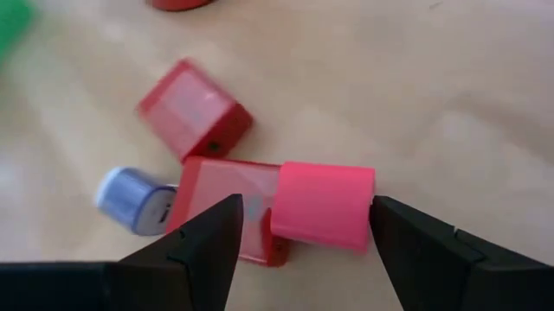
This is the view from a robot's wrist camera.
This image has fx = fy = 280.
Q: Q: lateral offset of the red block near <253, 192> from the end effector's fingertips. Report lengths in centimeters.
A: Left: 2.2 cm
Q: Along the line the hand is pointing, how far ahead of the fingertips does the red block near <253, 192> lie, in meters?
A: 0.013 m
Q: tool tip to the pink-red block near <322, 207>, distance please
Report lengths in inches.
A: 0.3 in
